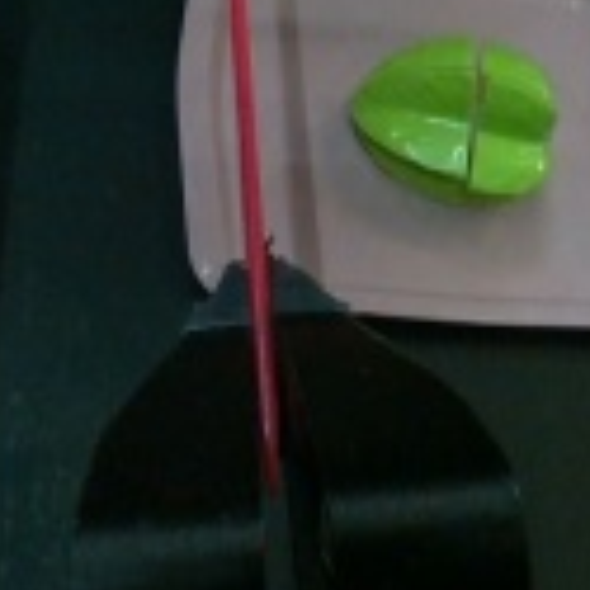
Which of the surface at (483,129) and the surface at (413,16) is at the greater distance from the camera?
the surface at (413,16)

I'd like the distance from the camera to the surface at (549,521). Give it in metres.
0.27 m

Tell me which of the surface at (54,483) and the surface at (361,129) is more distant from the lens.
the surface at (361,129)

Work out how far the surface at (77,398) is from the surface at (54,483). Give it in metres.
0.02 m

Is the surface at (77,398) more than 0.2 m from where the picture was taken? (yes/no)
yes

